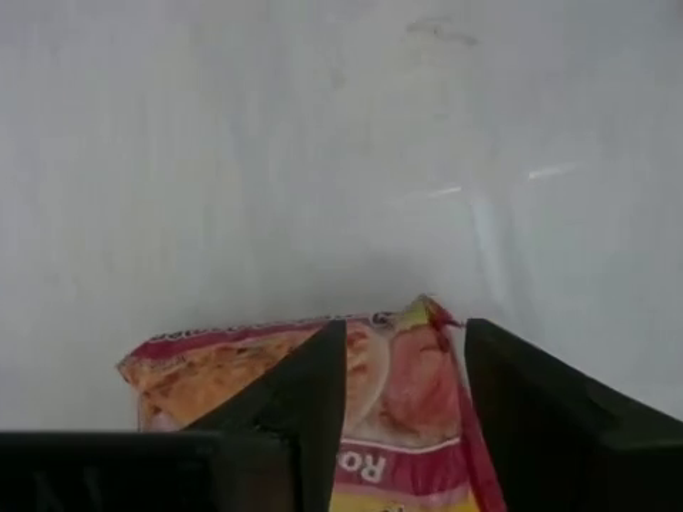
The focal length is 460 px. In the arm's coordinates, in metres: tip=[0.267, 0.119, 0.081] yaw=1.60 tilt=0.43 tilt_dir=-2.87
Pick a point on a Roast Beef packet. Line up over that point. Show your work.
Roast Beef packet: pixel (401, 398)
Going straight down, the gripper lands at: (406, 319)
Error right in the picture ~ -0.002 m
Error up in the picture ~ -0.026 m
Picture right, in the arm's axes = (cos(yaw), sin(yaw)) = (cos(1.60), sin(1.60)) = (-0.029, 1.000)
Picture up, in the arm's axes = (-sin(yaw), cos(yaw)) = (-1.000, -0.029)
Move = error right * picture right + error up * picture up = -0.002 * (-0.029, 1.000) + (-0.026) * (-1.000, -0.029) = (0.026, -0.001) m
Goal = tip + move = (0.267, 0.119) + (0.026, -0.001) = (0.293, 0.118) m
Length of the move = sqrt(0.026**2 + (-0.001)**2) = 0.026 m
Already lined up (within 0.02 m)? 0.026 >= 0.02, so no
